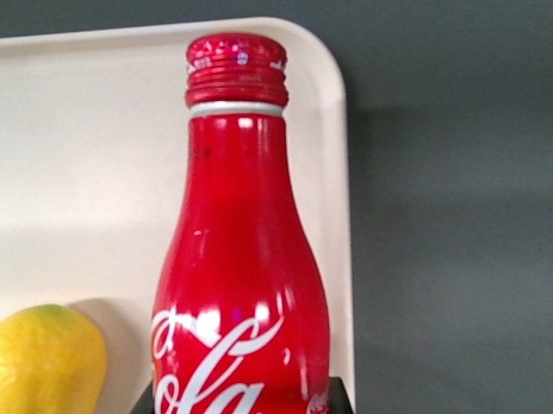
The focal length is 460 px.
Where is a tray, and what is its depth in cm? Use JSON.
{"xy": [28, 135], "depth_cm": 21.6}
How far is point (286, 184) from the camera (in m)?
0.121
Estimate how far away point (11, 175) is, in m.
0.219
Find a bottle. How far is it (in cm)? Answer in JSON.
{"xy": [240, 301], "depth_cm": 11.0}
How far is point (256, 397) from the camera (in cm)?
11.1
